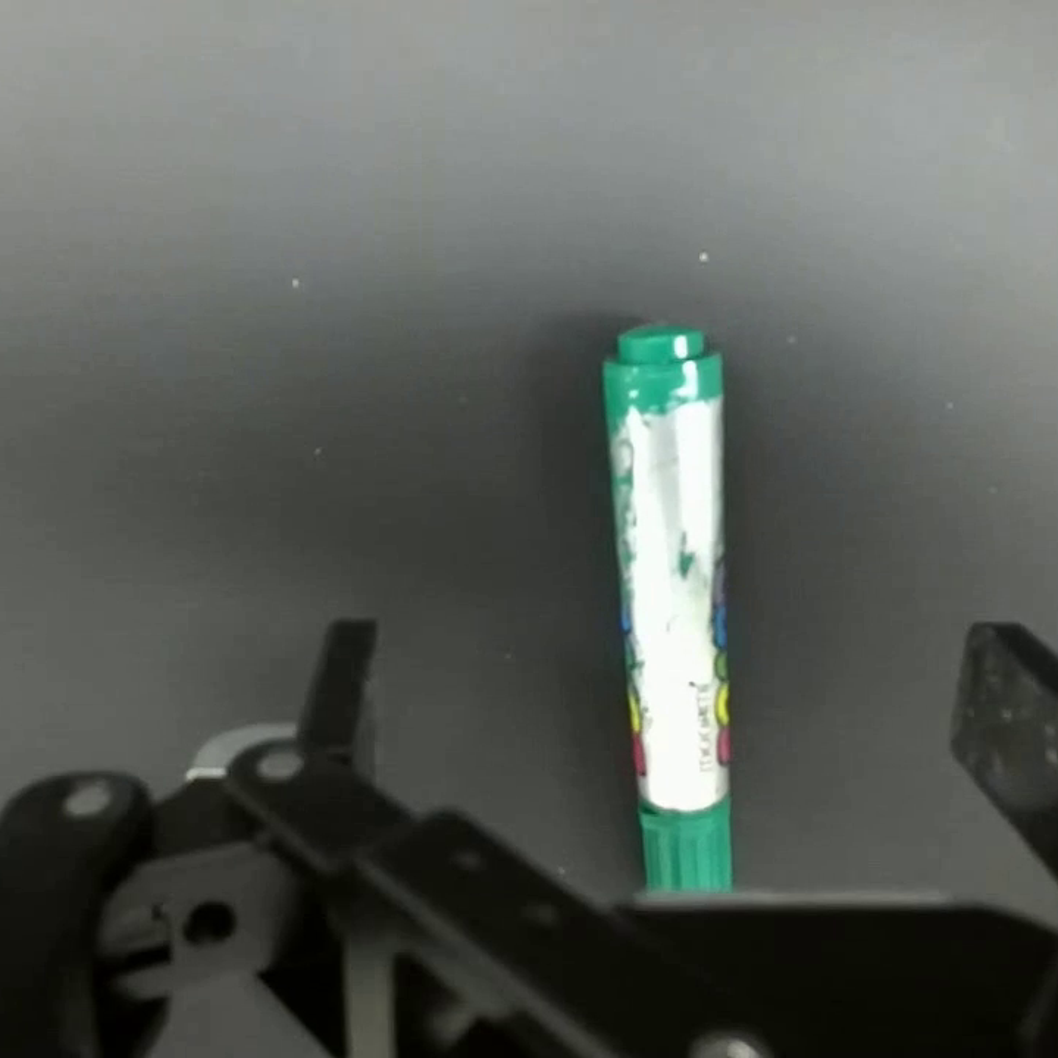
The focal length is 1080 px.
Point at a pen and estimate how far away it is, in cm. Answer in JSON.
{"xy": [675, 601], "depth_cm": 18.6}
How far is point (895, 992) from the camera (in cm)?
8.6
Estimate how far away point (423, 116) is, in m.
0.181
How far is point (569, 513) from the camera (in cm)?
20.0
